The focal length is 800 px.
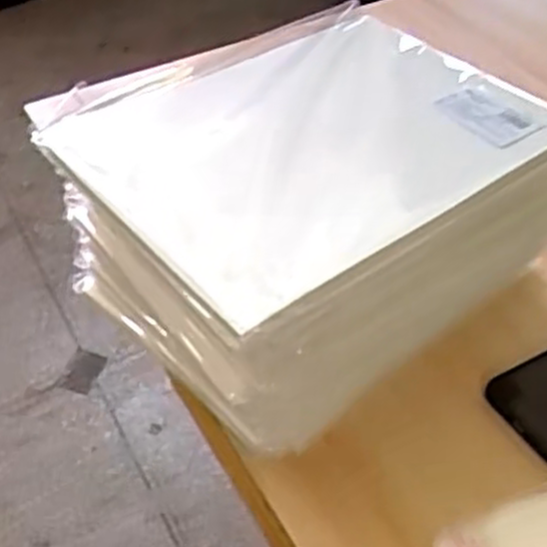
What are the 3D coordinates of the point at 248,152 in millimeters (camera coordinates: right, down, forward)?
(-15, -71, 467)

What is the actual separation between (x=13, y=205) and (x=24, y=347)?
0.473 meters

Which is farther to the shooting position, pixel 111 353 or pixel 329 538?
pixel 111 353

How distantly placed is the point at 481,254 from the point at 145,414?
3.592 feet

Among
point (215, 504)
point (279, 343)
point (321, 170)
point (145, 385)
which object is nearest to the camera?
point (279, 343)

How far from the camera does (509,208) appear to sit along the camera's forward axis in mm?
475

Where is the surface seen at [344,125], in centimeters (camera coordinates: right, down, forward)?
(4.3, -8.9, 48.3)

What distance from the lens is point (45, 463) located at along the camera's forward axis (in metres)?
1.446

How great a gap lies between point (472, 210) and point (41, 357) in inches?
51.46

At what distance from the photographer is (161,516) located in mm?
1364

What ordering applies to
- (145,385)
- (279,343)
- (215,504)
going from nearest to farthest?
(279,343) → (215,504) → (145,385)

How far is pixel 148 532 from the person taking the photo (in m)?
1.350

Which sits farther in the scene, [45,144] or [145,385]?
[145,385]

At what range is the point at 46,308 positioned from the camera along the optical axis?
1.685m

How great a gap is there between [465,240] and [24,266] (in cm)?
148.1

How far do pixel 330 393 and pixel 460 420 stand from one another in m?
0.109

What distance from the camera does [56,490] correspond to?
1414mm

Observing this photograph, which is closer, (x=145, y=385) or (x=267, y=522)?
(x=267, y=522)

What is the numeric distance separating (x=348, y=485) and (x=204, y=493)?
948mm

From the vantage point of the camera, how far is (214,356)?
412 millimetres

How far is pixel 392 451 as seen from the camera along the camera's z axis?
19.73 inches

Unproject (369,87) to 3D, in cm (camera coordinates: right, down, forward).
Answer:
(6.0, -11.5, 50.1)

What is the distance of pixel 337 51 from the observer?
0.533 meters
